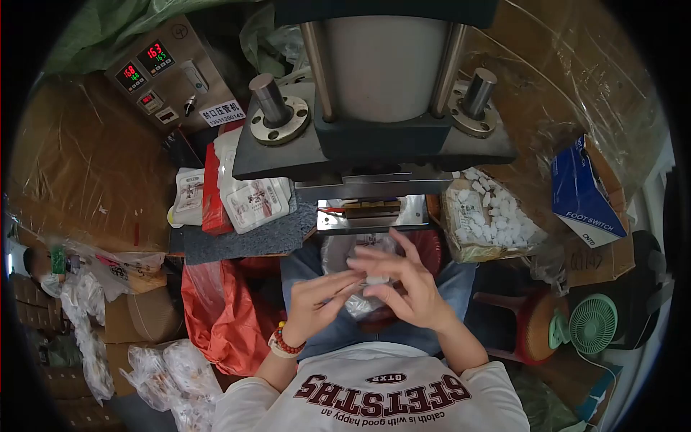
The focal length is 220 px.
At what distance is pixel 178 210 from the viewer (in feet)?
1.389

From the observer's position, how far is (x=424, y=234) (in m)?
0.665

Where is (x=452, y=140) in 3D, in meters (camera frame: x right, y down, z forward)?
(0.089, -0.067, 0.156)

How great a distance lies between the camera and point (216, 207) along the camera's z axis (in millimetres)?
416

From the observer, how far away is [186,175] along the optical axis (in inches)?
18.09

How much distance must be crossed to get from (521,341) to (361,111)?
92.0cm

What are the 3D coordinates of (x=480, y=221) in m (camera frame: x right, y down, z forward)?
(0.272, -0.003, 0.381)

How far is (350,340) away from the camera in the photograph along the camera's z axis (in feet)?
1.653

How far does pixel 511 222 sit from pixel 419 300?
307 mm

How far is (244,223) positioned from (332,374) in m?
0.339

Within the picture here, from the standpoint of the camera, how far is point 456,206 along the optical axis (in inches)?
15.59

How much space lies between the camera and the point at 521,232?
0.331 metres

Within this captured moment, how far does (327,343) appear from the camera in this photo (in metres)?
0.481

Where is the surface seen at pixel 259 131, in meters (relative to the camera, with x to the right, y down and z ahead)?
(-0.072, -0.079, 0.170)

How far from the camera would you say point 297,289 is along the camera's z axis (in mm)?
268

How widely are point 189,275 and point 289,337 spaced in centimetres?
57.1
